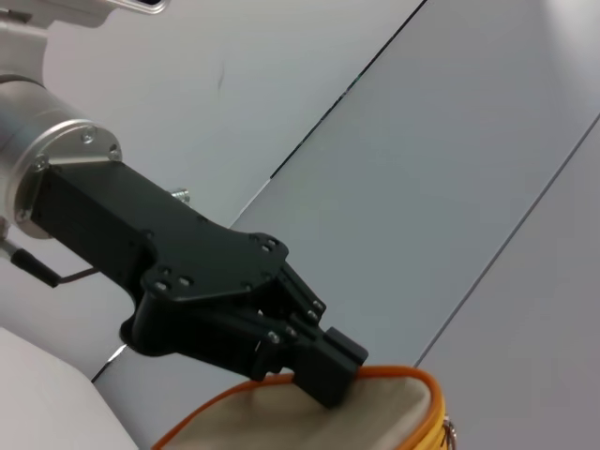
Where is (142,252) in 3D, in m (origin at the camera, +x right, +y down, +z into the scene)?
(-0.059, 0.010, 0.206)

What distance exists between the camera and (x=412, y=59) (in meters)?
0.844

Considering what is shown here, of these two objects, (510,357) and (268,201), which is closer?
(510,357)

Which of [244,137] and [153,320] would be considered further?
[244,137]

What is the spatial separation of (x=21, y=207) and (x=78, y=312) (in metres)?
0.592

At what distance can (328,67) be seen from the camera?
2.795 ft

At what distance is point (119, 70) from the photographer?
69.0cm

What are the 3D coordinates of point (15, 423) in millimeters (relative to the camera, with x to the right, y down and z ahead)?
(-267, 181, 525)

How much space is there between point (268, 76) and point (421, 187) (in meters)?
0.273

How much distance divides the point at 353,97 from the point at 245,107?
0.175 metres

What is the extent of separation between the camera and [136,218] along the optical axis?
212 millimetres

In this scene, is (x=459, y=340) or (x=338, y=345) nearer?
(x=338, y=345)

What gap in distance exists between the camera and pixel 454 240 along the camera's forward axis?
2.100 ft

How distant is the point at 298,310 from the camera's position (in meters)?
0.215

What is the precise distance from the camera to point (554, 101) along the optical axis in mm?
676

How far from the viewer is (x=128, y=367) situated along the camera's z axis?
0.789 metres

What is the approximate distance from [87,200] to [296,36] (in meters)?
0.647

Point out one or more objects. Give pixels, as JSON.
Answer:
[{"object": "zipper", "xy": [442, 429]}]
